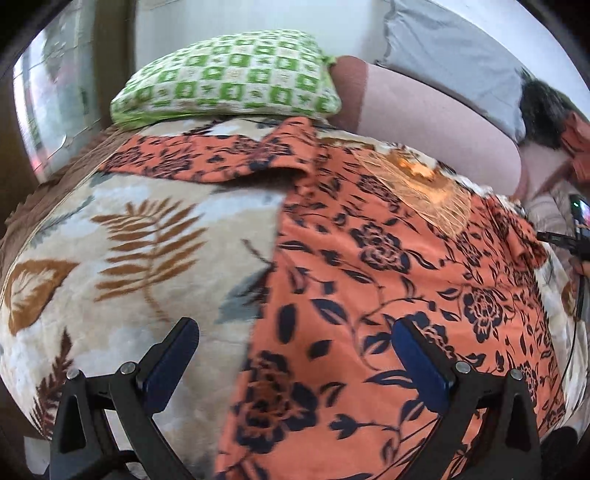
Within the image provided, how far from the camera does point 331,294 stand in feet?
0.576

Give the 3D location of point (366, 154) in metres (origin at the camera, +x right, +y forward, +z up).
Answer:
(0.137, 0.387, 0.188)

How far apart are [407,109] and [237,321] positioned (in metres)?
0.622

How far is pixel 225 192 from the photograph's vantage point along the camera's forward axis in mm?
262

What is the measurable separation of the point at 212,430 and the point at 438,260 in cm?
28.8

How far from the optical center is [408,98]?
17.45 inches

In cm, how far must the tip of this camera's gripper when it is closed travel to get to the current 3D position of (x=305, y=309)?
4.1

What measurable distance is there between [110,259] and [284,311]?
0.598 feet

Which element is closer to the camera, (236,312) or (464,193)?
(236,312)

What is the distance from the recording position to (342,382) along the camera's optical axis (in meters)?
0.137

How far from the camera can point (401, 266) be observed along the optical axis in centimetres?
22.6

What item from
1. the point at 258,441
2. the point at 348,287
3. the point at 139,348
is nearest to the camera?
the point at 258,441

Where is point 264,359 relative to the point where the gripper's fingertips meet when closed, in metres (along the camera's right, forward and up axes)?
(-0.020, 0.008, -0.035)

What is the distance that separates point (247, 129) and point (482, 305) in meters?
0.467

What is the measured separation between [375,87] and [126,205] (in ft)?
1.985

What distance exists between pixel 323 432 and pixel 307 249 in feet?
0.490

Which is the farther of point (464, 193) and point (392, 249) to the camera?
point (464, 193)

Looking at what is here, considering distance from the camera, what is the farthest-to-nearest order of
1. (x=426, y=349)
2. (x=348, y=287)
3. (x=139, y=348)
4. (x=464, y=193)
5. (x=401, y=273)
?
(x=464, y=193) → (x=401, y=273) → (x=348, y=287) → (x=139, y=348) → (x=426, y=349)

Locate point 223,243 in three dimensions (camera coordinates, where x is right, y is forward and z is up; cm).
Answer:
(-6.8, 21.2, 1.0)

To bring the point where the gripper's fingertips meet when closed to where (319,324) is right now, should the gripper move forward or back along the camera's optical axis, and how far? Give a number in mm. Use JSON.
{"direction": "forward", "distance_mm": 32}

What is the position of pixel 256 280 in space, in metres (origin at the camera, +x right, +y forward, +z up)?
(-0.033, 0.193, -0.023)

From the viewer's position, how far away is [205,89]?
0.331 metres

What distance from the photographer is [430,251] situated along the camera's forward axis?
244 mm

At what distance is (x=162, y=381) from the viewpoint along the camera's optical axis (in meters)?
0.065

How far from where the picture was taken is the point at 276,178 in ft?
0.971

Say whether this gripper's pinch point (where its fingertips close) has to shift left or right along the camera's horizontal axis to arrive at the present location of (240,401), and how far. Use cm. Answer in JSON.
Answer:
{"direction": "left", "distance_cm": 3.3}

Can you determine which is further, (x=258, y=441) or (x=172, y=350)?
(x=258, y=441)
